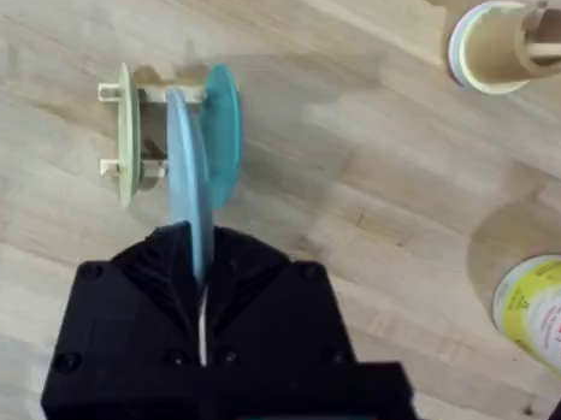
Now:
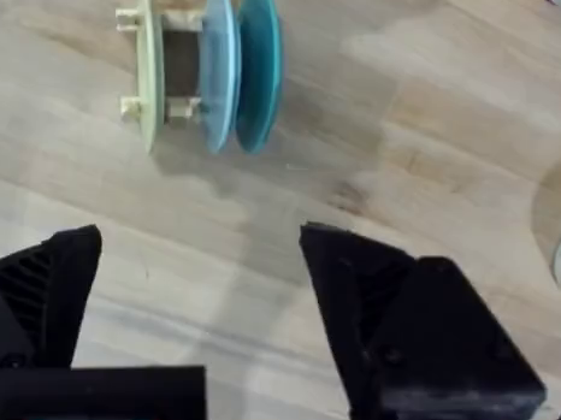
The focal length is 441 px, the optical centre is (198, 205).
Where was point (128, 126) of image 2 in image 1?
[106, 186]
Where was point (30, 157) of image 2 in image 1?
[13, 213]
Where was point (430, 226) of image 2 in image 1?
[381, 277]
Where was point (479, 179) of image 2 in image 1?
[420, 234]
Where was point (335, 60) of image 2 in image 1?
[289, 130]
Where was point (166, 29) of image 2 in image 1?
[143, 101]
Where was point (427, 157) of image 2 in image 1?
[374, 214]
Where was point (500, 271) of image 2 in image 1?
[447, 318]
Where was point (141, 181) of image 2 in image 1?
[117, 236]
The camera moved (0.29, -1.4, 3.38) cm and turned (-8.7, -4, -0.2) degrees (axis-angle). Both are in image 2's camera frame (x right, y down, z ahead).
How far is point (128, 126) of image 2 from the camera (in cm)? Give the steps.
Same point in image 1: (106, 186)
Lens distortion: small
Corrected for the turn = (106, 186) rotated by (8.7, 4, 0.2) degrees = (137, 118)
Parallax in x = 137 - 128 = 9 px, too small to triangulate
Estimated depth ≈ 38.8 cm
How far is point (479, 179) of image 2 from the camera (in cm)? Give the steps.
Same point in image 1: (420, 234)
Lens distortion: small
Corrected for the turn = (420, 234) rotated by (8.7, 4, 0.2) degrees = (460, 168)
Parallax in x = 460 - 479 = -19 px
Pixels from centre = 460 - 198 = 262 px
Depth = (focal length * move right - pixels from centre * move ahead) / parallax = (441 * 0.29 - 262 * 3.38) / (-19) = (127.89 - 885.56) / (-19) = -757.67 / (-19) = 39.9 cm
